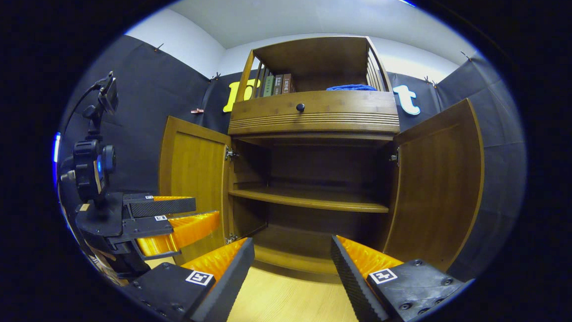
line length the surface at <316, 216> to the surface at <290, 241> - 20.1 centimetres
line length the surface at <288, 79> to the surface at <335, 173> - 61.3 centimetres
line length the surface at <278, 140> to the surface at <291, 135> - 11.2 centimetres
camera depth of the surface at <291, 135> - 47.0 centimetres
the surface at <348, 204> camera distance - 42.4 centimetres
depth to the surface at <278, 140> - 57.3 centimetres
